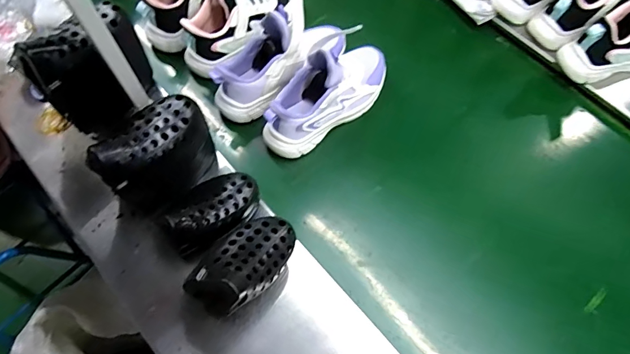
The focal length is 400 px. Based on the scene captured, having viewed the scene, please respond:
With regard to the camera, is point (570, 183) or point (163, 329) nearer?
point (163, 329)

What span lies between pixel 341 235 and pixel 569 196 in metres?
0.364

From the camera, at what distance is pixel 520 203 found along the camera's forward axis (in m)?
0.622

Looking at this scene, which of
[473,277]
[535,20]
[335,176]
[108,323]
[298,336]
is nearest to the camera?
[298,336]

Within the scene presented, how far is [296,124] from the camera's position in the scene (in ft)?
2.003

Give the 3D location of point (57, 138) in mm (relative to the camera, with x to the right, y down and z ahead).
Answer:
(-411, -62, 643)

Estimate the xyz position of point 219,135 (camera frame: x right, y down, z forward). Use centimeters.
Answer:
(-16.3, -7.1, 68.4)

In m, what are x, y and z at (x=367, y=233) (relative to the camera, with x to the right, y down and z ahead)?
(0.081, 0.088, 0.623)

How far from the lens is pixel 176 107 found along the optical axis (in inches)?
19.99

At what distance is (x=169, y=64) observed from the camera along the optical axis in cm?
78.6

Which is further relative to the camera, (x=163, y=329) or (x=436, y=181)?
(x=436, y=181)

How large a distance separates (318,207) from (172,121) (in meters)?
0.261

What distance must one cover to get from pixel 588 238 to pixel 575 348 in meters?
0.165

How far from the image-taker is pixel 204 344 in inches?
20.98

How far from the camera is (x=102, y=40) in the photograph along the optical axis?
475 millimetres

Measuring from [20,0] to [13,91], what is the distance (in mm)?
160

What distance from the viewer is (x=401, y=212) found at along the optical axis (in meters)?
0.629

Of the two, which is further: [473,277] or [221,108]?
[221,108]

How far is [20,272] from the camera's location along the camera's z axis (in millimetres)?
1291

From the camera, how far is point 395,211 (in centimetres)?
63.1

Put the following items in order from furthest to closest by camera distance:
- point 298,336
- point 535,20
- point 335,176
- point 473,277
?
point 535,20 > point 335,176 > point 473,277 > point 298,336

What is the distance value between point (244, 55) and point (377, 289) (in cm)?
42.7

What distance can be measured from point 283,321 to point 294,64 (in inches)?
15.53
